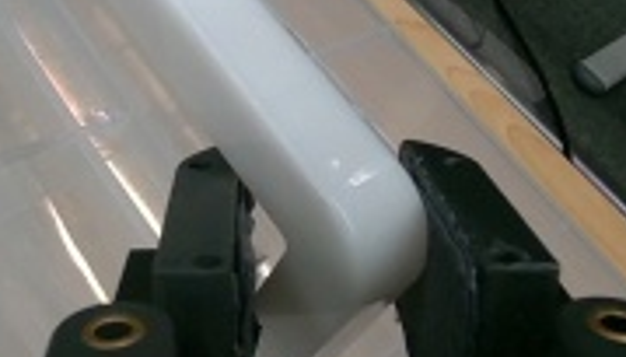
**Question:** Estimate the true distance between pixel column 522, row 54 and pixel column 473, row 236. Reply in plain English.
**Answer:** Somewhere around 55.6 in.

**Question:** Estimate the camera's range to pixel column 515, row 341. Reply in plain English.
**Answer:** Pixel column 515, row 341 sits about 3.1 in away.

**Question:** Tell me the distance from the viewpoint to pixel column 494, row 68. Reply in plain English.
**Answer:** Close to 54.8 in.

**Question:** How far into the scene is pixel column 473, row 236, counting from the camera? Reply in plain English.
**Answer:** The depth is 3.2 in.

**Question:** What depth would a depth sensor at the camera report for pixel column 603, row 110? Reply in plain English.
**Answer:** Looks like 55.6 in.

